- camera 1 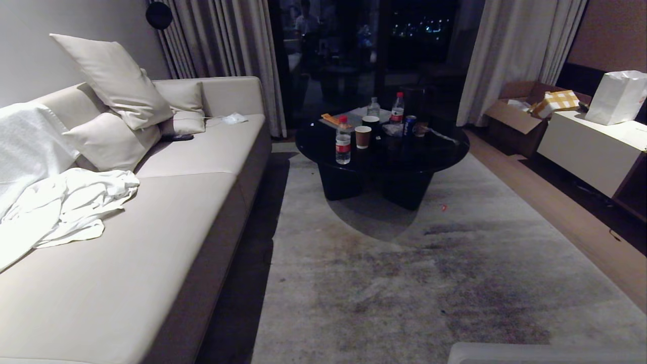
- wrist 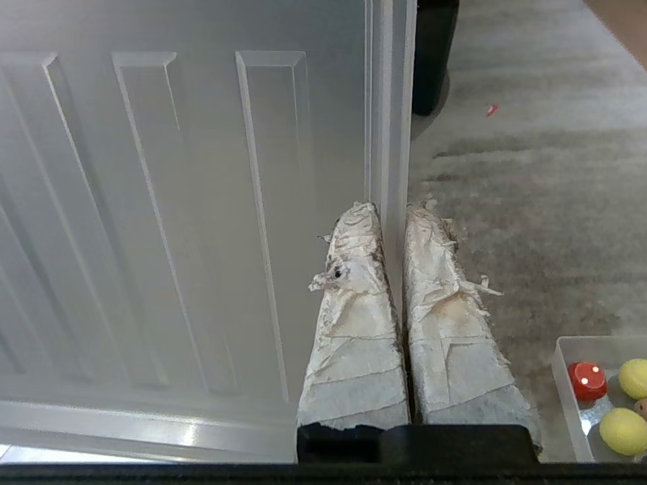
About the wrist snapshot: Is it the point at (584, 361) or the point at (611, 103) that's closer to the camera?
The point at (584, 361)
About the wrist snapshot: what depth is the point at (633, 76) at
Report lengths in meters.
1.29 meters
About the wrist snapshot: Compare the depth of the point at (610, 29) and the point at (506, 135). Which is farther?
The point at (610, 29)
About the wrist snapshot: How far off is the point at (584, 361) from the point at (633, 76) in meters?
1.08 meters
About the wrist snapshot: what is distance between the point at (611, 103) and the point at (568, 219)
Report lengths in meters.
0.53 meters
